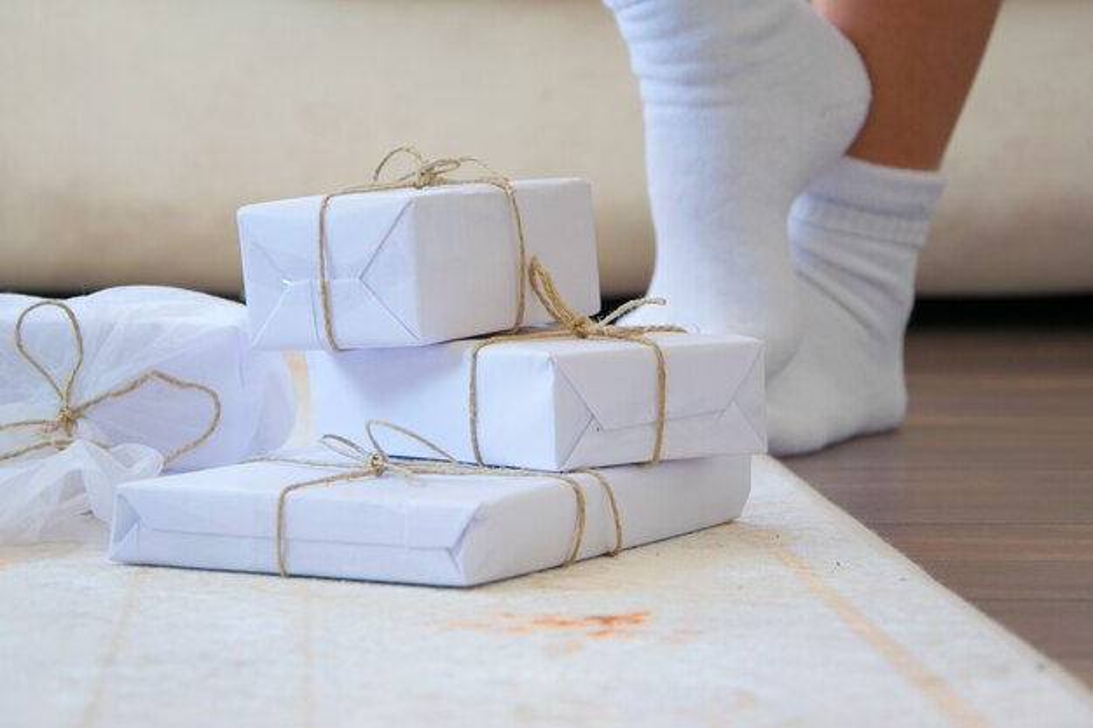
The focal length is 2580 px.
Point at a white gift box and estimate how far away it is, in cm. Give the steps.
Pixel: (414, 517)
Endpoints: (116, 528), (744, 501)
Size in pixels = √((744 − 116)² + (528 − 501)²) = 629 px
True size ≈ 23.8 cm
Depth = focal length × true size / size in pixels = 2580 × 23.8 / 629 = 97.6 cm
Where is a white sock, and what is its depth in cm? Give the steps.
Pixel: (851, 304)
Endpoints: (819, 447), (879, 168)
Size in pixels = √((879 − 819)² + (447 − 168)²) = 285 px
True size ≈ 15.1 cm
Depth = focal length × true size / size in pixels = 2580 × 15.1 / 285 = 136.7 cm
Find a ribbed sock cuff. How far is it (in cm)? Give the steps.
Pixel: (872, 199)
Endpoints: (800, 198), (936, 201)
Size in pixels = √((936 − 800)² + (201 − 198)²) = 136 px
True size ≈ 7.2 cm
Depth = focal length × true size / size in pixels = 2580 × 7.2 / 136 = 136.6 cm
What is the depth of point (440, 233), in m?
1.025
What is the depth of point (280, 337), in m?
1.059
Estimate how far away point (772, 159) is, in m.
1.312
